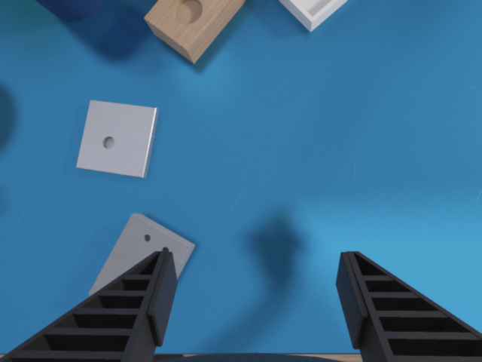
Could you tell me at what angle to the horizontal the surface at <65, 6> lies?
86 deg
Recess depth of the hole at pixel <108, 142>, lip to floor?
6 millimeters
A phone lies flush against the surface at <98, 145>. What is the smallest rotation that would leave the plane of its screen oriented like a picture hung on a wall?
90 deg
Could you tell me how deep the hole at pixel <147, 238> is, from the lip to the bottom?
6 millimeters
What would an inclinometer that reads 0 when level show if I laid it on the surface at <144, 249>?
0 deg
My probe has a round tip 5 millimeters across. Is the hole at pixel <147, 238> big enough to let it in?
yep
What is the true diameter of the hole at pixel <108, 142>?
13 millimeters
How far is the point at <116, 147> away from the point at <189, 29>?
134 millimeters
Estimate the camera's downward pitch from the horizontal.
81 deg
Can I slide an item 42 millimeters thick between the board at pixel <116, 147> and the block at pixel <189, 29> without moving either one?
yep
